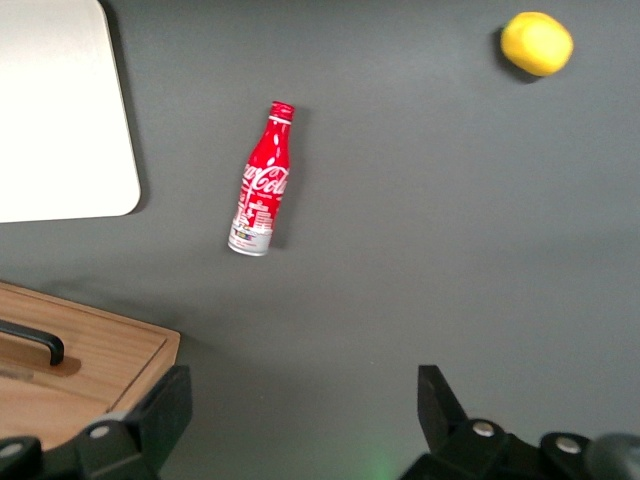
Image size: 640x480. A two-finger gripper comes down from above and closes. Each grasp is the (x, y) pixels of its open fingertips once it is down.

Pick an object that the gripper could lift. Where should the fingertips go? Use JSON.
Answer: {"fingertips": [[238, 171], [293, 187]]}

